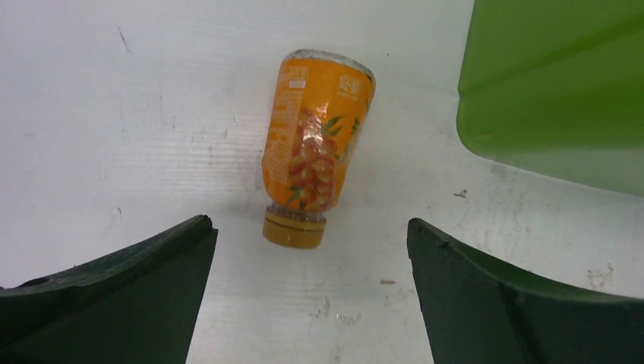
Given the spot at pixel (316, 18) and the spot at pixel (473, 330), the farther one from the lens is the spot at pixel (316, 18).
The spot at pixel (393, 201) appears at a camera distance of 10 inches.
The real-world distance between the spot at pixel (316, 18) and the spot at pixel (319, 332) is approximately 9 inches.
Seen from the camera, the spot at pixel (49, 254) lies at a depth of 9 inches.
